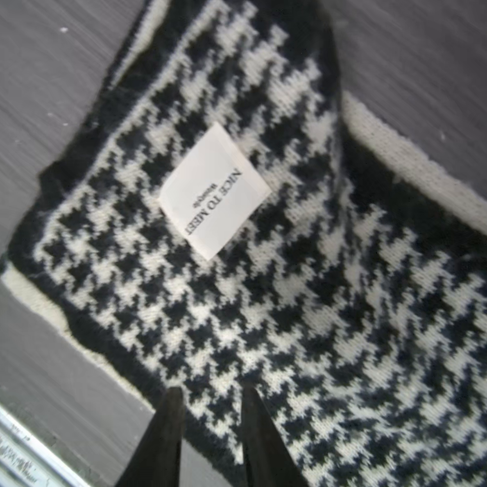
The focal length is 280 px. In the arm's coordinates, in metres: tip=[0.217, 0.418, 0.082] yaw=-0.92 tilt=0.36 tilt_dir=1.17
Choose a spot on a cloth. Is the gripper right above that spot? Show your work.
Cloth: pixel (429, 368)
Where the gripper would land: (243, 324)
Error right in the image ~ 0.095 m
Error up in the image ~ -0.015 m
Image right, in the arm's axes = (cos(yaw), sin(yaw)) = (cos(-0.92), sin(-0.92)) = (0.606, -0.796)
Image up, in the arm's axes = (-sin(yaw), cos(yaw)) = (0.796, 0.606)
Move = error right * image right + error up * image up = 0.095 * (0.606, -0.796) + (-0.015) * (0.796, 0.606) = (0.046, -0.085) m
Goal = tip + move = (0.217, 0.418) + (0.046, -0.085) = (0.263, 0.333) m
Distance to move = sqrt(0.046**2 + (-0.085)**2) = 0.097 m
Lined up (within 0.02 m)? 0.097 >= 0.02, so no
